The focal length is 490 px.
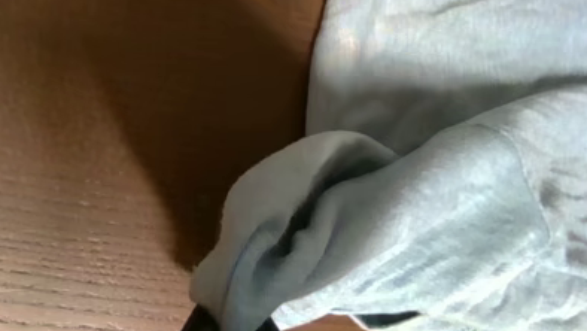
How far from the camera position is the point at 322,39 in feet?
0.687

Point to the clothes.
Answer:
[465,184]

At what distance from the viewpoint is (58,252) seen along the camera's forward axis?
16.9cm

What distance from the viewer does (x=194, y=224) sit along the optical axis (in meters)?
0.191

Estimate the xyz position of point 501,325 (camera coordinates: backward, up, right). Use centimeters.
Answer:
(-23.7, -7.4, 9.4)

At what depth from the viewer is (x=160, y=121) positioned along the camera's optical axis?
18.3 cm

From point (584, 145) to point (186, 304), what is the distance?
21.0 cm

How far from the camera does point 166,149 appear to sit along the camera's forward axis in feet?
0.605

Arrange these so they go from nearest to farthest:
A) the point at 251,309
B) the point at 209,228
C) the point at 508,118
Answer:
1. the point at 251,309
2. the point at 209,228
3. the point at 508,118

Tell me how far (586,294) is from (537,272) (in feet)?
0.123

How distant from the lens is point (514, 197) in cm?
22.2

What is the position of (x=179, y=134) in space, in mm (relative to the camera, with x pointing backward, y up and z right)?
(-187, 12, -45)

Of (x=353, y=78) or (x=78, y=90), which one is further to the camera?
(x=353, y=78)

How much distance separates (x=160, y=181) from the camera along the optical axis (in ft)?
0.604

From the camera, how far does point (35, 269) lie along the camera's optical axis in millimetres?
166

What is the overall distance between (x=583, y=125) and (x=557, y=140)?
0.018 meters

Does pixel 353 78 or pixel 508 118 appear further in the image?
pixel 508 118

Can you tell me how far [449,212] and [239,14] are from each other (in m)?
0.115
